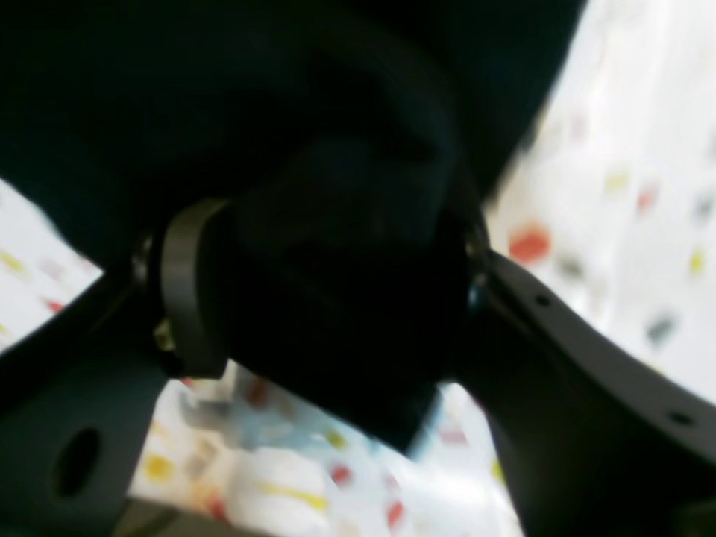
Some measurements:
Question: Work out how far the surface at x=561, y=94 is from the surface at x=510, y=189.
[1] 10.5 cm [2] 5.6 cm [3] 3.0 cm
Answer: 3

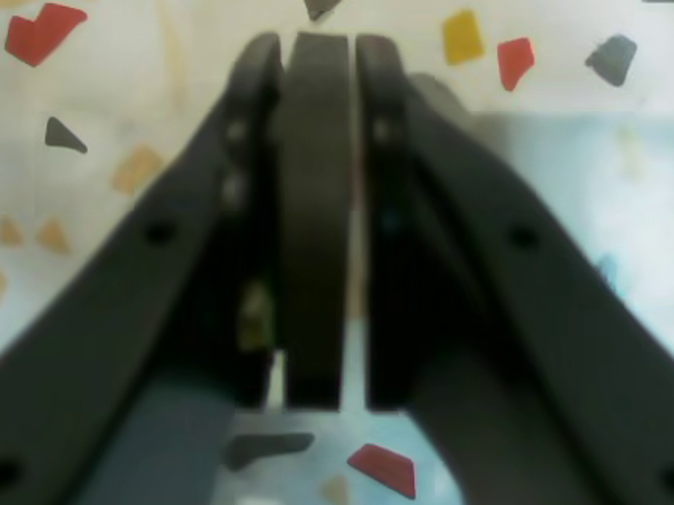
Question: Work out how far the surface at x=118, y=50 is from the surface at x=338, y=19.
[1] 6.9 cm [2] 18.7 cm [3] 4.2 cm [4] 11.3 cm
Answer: 3

